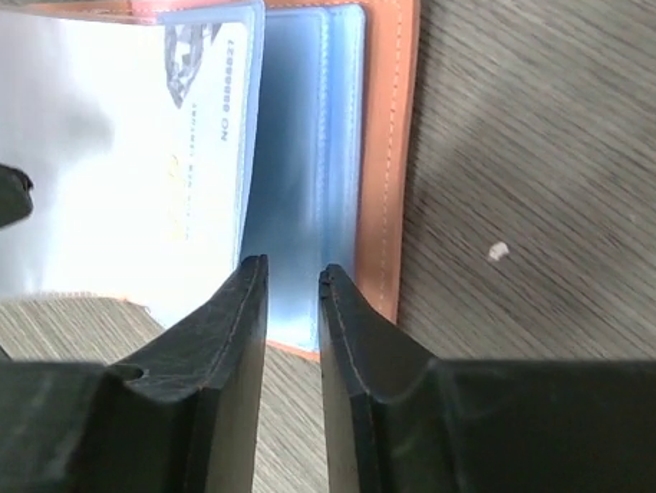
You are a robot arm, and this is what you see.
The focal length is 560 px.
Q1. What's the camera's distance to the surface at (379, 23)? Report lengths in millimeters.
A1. 136 mm

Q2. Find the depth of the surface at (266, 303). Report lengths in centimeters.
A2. 15.2 cm

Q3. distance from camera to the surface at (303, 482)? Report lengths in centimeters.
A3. 18.6 cm

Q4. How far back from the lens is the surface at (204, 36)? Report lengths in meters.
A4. 0.146 m

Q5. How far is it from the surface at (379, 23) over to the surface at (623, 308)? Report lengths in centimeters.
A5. 8.7 cm

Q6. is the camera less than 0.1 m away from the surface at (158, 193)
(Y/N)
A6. N

